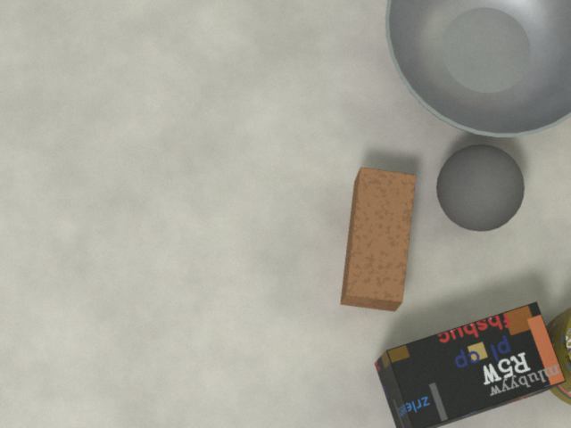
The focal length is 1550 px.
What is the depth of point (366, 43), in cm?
123.5
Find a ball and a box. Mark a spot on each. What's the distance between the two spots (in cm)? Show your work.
Ball: at (480, 187), depth ≈ 114.6 cm
Box: at (378, 239), depth ≈ 115.3 cm
Difference across the image ≈ 8.4 cm
Depth difference = 115.3 − 114.6 = 0.7 cm
Total distance = √(difference across the image² + depth difference²) = √(8.4² + 0.7²) = 8.4 cm
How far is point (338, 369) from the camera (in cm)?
117.7
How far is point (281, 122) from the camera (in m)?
1.22
